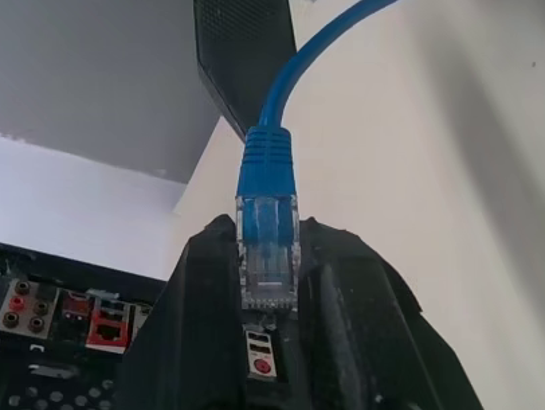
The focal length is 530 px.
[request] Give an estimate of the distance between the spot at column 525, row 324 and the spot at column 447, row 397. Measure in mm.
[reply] 131 mm
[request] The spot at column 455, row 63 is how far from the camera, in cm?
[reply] 24.8 cm
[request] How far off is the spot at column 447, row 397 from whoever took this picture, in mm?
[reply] 64 mm
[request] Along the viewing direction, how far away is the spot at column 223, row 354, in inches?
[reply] 2.5 in
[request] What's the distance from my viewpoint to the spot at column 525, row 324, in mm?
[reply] 179 mm
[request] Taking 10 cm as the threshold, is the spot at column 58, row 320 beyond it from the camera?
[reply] yes
